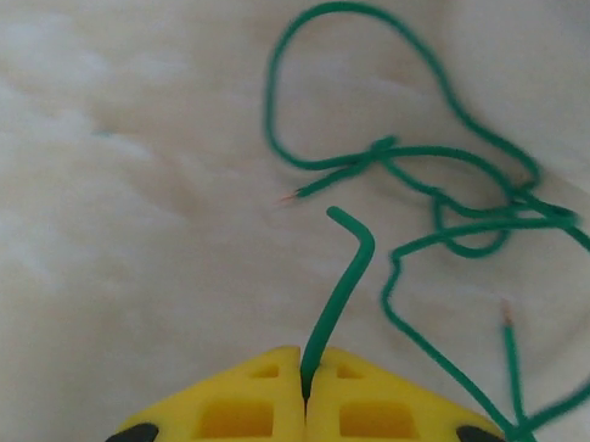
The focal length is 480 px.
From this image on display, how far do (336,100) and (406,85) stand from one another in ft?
0.081

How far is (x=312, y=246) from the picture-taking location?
0.488ft

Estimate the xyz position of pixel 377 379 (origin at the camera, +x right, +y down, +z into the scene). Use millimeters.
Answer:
(13, 26, 78)

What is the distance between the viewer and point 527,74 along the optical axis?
0.159m

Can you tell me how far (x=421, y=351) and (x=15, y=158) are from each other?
0.461 ft

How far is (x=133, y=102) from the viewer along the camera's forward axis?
0.513 ft

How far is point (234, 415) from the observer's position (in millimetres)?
75

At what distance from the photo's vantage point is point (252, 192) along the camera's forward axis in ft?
0.497

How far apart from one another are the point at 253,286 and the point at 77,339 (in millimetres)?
54

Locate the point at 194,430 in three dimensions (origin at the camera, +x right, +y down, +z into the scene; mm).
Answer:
(-14, 28, 66)

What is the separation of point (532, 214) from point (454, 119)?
0.129 feet

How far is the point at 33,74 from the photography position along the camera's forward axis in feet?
0.518

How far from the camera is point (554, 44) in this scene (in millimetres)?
161

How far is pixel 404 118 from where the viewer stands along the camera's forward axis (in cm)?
15.7
